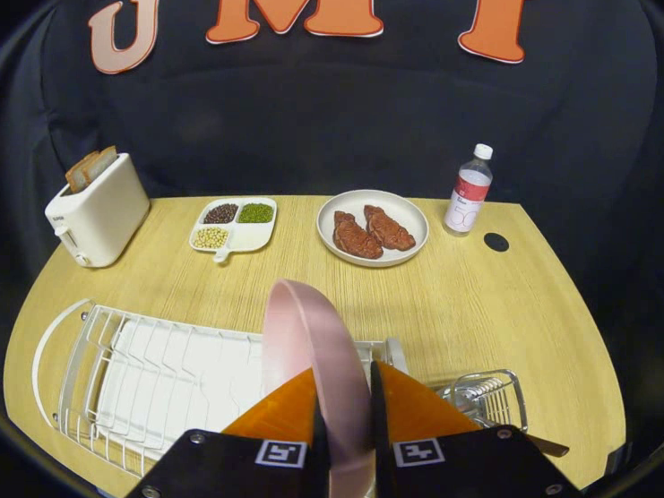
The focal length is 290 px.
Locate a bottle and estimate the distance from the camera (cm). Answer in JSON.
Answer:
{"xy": [469, 191], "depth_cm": 44.1}

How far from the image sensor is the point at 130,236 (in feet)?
1.607

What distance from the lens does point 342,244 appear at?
18.61 inches

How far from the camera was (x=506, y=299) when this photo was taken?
39.5 centimetres

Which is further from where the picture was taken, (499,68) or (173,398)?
(499,68)

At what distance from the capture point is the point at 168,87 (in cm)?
48.1

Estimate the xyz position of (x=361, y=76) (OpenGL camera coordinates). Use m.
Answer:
(0.052, 0.379, -0.470)

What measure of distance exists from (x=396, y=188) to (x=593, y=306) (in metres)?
0.940

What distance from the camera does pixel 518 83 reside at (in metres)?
0.425

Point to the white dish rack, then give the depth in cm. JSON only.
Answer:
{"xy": [160, 382], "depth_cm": 29.1}

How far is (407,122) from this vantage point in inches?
21.21

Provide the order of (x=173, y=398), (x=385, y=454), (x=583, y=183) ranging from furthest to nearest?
1. (x=583, y=183)
2. (x=173, y=398)
3. (x=385, y=454)

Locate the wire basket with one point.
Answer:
(487, 395)

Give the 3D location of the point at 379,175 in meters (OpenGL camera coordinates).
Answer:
(0.107, 0.194, -0.645)

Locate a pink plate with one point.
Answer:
(313, 359)

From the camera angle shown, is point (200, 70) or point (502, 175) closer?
point (200, 70)

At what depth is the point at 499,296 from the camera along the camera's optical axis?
1.310ft

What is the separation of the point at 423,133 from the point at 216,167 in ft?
1.595

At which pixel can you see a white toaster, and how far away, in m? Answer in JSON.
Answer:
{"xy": [98, 211], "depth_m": 0.380}

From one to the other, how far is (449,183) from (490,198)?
13.3 centimetres

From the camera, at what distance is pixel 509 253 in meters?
0.472

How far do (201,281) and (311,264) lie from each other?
0.179 meters
